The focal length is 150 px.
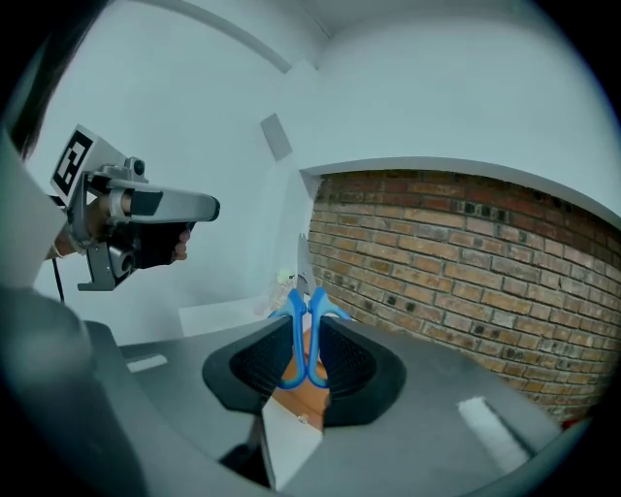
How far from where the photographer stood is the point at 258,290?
69.6cm

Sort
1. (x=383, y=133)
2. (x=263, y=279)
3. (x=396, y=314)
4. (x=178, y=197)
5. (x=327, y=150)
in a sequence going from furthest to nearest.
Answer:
(x=263, y=279) > (x=327, y=150) > (x=396, y=314) > (x=383, y=133) > (x=178, y=197)

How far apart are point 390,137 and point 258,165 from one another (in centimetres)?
62.5

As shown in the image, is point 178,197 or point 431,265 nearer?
point 178,197

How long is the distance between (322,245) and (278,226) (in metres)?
0.247

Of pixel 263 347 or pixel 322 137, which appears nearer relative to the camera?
pixel 263 347

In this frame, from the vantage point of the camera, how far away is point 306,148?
686mm

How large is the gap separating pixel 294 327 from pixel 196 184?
2.318 feet

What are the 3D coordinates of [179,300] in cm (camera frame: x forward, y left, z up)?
(40.9, 47.9, -20.1)

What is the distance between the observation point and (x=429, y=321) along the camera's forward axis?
42.8cm

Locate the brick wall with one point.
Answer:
[465, 262]

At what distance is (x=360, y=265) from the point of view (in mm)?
634

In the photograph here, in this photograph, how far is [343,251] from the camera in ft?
2.268

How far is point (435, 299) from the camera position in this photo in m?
0.428

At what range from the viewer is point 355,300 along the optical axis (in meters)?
0.632

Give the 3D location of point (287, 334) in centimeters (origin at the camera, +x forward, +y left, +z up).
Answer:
(10.2, 1.7, -6.9)

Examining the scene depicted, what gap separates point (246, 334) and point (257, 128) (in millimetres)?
911

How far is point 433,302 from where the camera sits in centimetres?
43.2
